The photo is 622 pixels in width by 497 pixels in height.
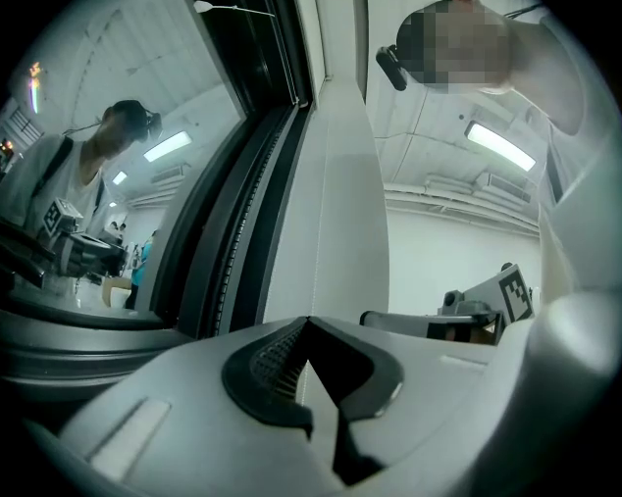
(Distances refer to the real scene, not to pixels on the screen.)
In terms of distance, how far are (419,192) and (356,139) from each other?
170.4 cm

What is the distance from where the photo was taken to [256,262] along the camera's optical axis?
9.81 inches

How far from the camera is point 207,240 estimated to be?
8.63 inches

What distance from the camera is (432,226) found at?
1.86 meters

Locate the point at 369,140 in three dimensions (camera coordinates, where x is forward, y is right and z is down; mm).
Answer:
(378, 181, -331)

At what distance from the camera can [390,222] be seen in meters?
2.00

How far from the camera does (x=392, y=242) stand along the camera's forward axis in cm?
191.5

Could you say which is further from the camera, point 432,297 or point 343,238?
point 432,297

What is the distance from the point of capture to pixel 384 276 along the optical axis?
25.0 centimetres

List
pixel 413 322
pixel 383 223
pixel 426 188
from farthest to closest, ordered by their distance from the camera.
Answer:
1. pixel 426 188
2. pixel 383 223
3. pixel 413 322

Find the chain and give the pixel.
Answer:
(232,260)

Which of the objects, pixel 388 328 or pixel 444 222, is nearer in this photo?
pixel 388 328

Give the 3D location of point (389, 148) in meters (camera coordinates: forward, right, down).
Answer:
(1.402, 0.919, -1.157)

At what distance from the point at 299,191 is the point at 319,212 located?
77 millimetres

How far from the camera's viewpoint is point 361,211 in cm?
30.2

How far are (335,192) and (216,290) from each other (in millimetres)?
308

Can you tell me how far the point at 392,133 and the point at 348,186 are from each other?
1605 mm

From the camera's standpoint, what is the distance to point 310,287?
0.885ft
